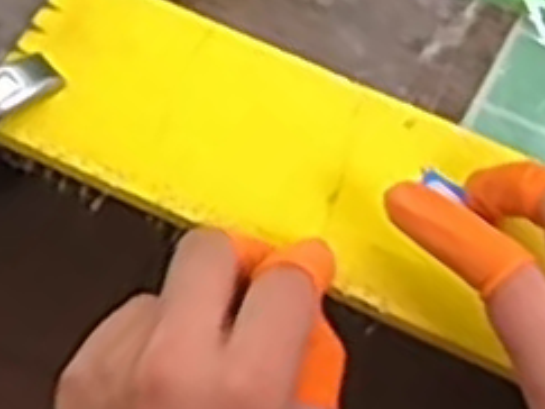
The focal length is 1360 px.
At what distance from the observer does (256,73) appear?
1.753 ft

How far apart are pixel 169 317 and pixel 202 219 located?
89 mm

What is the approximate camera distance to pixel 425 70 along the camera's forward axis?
21.48 inches

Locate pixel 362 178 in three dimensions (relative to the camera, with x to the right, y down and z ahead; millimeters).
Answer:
(34, -10, 513)

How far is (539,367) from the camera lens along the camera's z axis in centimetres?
43.9

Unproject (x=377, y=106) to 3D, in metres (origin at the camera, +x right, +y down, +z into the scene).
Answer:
(0.041, -0.038, 0.525)

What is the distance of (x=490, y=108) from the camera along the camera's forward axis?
53.7 cm

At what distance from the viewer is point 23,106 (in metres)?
0.53

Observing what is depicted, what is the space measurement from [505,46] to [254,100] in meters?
0.10

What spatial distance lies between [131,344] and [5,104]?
137mm

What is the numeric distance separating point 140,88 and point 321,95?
7.1cm

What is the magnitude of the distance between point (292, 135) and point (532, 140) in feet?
0.31

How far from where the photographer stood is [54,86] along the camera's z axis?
1.740 ft

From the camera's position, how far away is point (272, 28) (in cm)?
55.3

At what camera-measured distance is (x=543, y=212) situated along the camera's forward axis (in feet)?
1.50

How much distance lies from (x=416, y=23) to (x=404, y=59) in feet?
0.06

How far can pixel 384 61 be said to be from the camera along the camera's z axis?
54.9 centimetres

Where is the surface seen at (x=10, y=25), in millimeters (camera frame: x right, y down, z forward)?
(-106, -72, 556)
